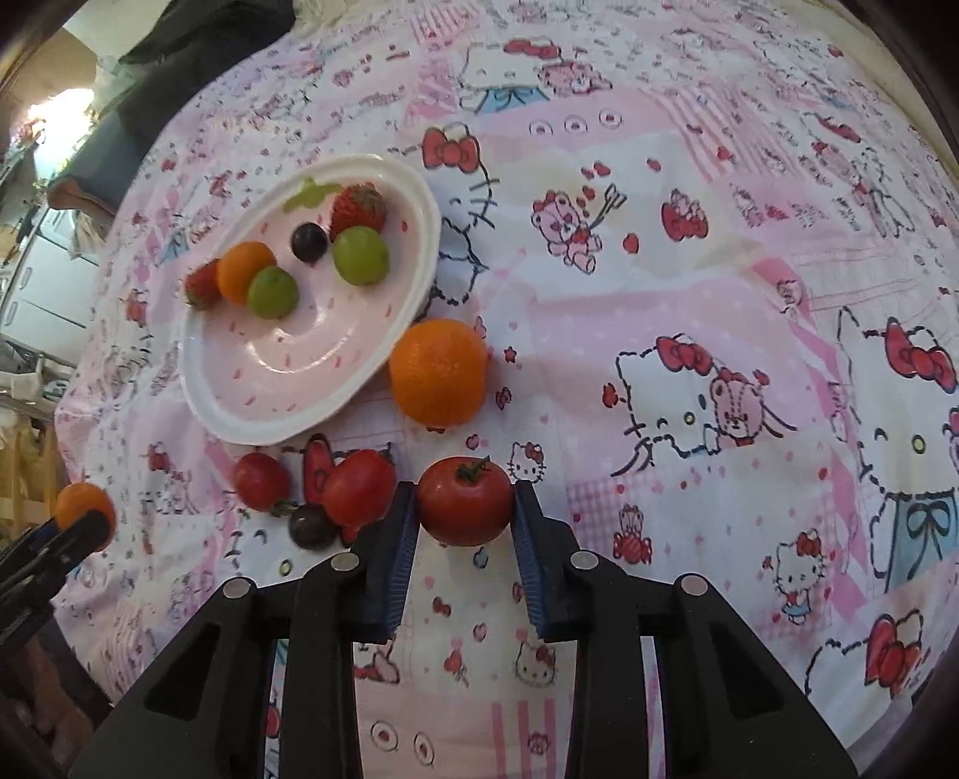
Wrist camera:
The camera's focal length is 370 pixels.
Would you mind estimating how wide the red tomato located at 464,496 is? 0.028 m.
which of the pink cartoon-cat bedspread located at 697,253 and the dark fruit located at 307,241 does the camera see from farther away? The dark fruit.
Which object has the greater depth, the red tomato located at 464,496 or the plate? The plate.
